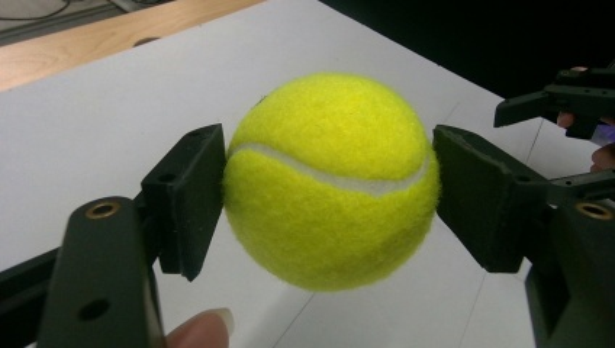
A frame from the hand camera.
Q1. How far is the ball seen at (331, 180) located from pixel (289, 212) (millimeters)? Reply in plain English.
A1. The distance separating the ball seen at (331, 180) and pixel (289, 212) is roughly 11 mm.

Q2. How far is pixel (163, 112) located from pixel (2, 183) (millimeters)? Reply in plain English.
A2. The distance separating pixel (163, 112) and pixel (2, 183) is roughly 120 mm.

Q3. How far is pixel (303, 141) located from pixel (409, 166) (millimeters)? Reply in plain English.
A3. The distance separating pixel (303, 141) and pixel (409, 166) is roughly 25 mm.

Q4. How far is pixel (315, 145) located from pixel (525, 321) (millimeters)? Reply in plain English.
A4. The distance separating pixel (315, 145) and pixel (525, 321) is roughly 244 mm.

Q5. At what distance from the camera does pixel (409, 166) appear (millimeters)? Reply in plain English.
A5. The camera depth at pixel (409, 166) is 71 mm.

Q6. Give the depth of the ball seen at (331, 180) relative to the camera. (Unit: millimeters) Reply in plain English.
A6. The ball seen at (331, 180) lies at roughly 65 mm from the camera.

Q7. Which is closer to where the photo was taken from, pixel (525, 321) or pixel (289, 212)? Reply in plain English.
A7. Between pixel (525, 321) and pixel (289, 212), the lens is nearest to pixel (289, 212).

